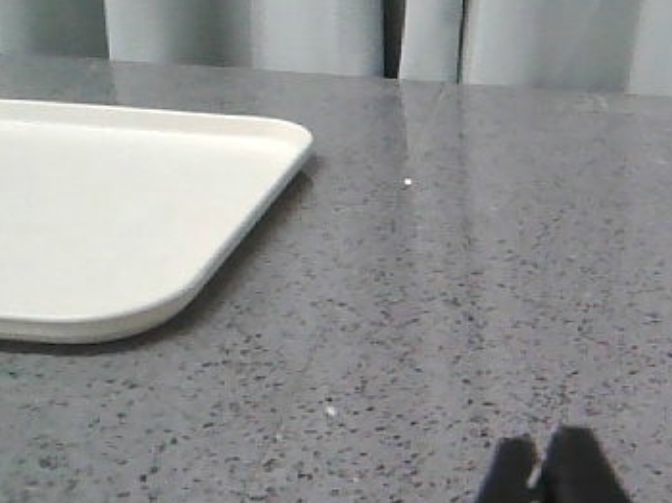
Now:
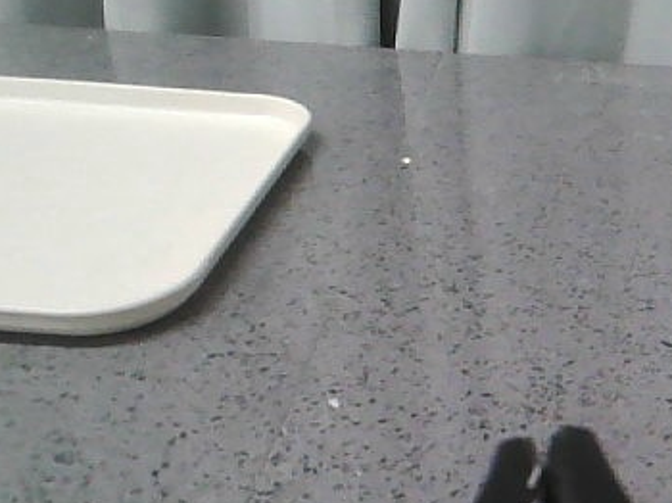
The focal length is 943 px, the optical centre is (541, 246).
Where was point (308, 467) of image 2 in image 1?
[302, 473]
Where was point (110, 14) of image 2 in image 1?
[114, 43]
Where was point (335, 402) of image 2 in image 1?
[331, 410]
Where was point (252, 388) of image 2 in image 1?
[247, 396]
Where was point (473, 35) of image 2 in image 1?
[475, 66]
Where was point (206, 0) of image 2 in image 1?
[210, 32]
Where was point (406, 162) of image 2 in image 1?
[407, 183]
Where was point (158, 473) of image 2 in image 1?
[146, 477]
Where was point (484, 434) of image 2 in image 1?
[486, 442]
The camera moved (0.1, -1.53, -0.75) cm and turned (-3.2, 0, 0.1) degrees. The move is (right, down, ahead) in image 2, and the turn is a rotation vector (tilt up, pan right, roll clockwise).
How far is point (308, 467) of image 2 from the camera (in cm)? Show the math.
Match in image 1: (302, 473)
Lens distortion: small
With the camera's turn undone = (302, 473) rotated by (3.2, 0, -0.1) degrees = (305, 418)
Shift in y = 418 - 467 = -49 px
Pixels from centre = 418 - 246 = 172 px
Depth = (focal length * move down - pixels from centre * move ahead) / shift = (943 * (-1.53) - 172 * (-0.75)) / (-49) = (-1442.79 - (-129)) / (-49) = -1313.79 / (-49) = 26.8 cm
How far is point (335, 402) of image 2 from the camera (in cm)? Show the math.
Match in image 1: (331, 410)
Lens distortion: small
With the camera's turn undone = (331, 410) rotated by (3.2, 0, -0.1) degrees = (333, 357)
Shift in y = 357 - 402 = -45 px
Pixels from centre = 357 - 246 = 111 px
Depth = (focal length * move down - pixels from centre * move ahead) / shift = (943 * (-1.53) - 111 * (-0.75)) / (-45) = (-1442.79 - (-83.25)) / (-45) = -1359.54 / (-45) = 30.2 cm
